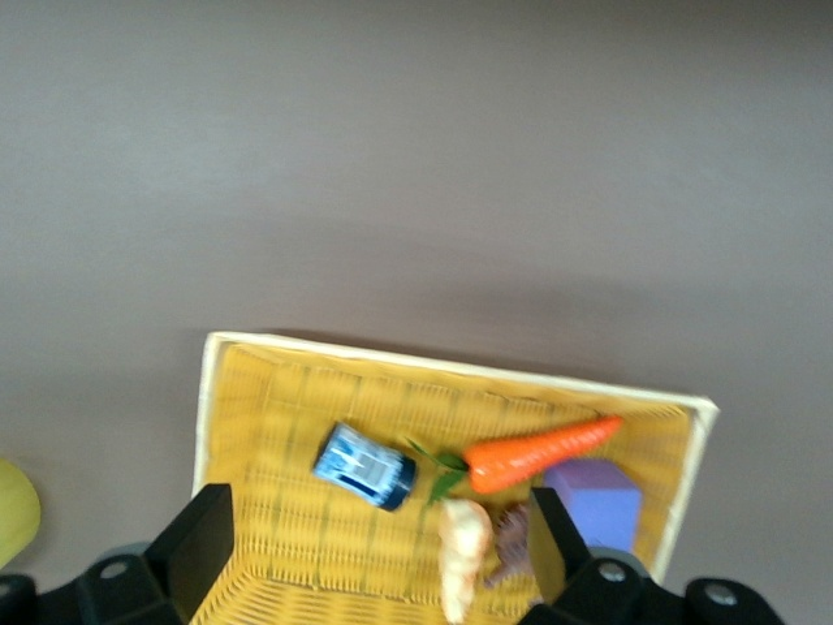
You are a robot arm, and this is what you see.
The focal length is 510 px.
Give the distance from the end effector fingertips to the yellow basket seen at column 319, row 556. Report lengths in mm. About 354 millimetres from the yellow basket seen at column 319, row 556.
